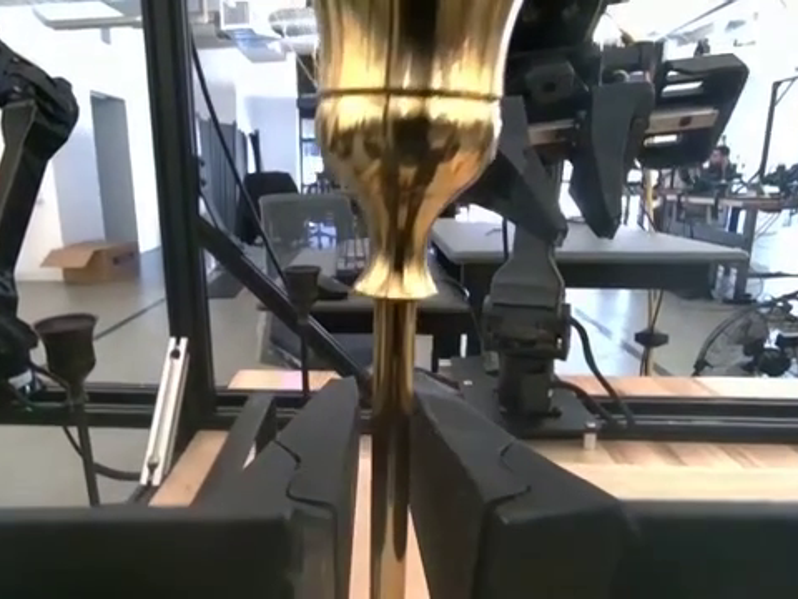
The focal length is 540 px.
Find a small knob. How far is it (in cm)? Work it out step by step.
Location: (303, 273)
Opposite edges: (302, 265), (302, 315)
Apparent size = 315 − 265 = 50 px
Physical size ≈ 3.9 cm
Depth = focal length × physical size ÷ apparent size = 540 × 3.9 ÷ 50 = 42.1 cm
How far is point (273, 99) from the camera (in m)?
4.80
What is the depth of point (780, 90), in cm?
429.1
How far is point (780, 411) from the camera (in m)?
0.60
